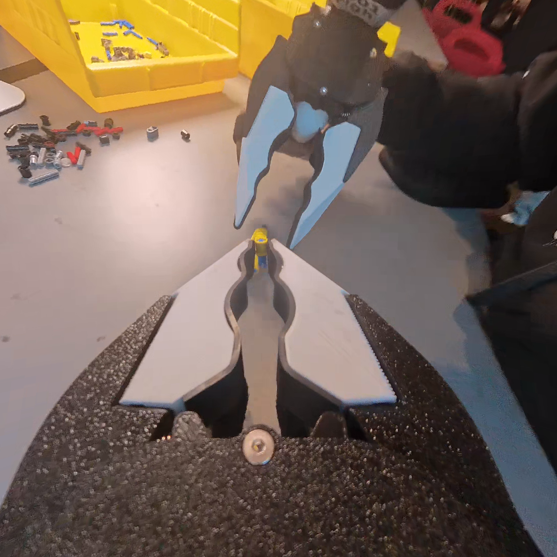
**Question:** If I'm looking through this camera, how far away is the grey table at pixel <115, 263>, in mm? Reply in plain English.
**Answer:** Its depth is about 203 mm.

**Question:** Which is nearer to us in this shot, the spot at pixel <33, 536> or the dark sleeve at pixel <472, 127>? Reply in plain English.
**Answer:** Looks like the spot at pixel <33, 536>.

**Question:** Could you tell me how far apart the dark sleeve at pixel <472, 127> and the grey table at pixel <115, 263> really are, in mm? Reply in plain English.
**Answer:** Around 394 mm.

